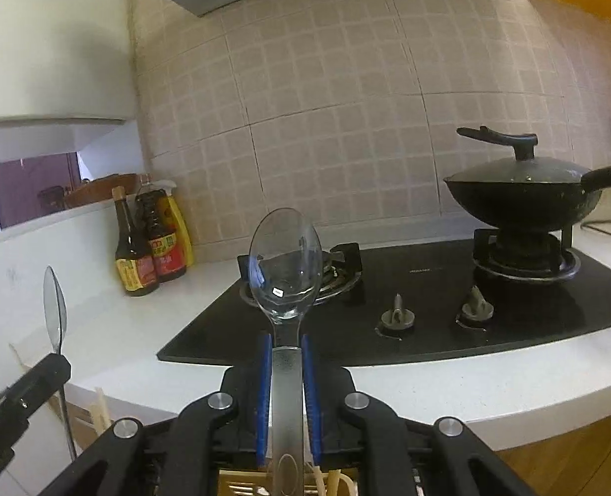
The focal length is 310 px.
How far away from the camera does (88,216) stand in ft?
1.993

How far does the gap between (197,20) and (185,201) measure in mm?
576

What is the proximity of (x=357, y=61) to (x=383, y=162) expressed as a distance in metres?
0.270

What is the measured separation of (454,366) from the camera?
0.839 ft

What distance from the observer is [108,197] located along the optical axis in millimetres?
687

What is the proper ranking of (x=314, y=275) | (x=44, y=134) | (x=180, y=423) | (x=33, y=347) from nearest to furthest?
(x=180, y=423)
(x=314, y=275)
(x=33, y=347)
(x=44, y=134)

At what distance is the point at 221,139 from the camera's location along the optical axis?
777 millimetres

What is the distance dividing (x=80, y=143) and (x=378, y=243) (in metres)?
1.005

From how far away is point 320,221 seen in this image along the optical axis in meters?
0.784

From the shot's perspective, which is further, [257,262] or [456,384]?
[456,384]

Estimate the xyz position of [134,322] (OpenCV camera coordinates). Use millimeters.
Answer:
(-324, 139, 503)

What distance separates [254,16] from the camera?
2.159 ft

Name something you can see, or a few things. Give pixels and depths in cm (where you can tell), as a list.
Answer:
- black glass hob [438, 309]
- matching transparent spoon [285, 269]
- white counter [512, 393]: 19.7 cm
- beige slotted plastic utensil holder [239, 492]: 15.0 cm

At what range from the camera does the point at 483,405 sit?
197 millimetres

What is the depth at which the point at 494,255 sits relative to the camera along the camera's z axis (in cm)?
44.6

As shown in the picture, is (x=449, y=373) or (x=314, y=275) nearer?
(x=314, y=275)

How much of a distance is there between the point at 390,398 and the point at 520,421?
12.3 centimetres

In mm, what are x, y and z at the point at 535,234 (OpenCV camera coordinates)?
(389, -30, 407)
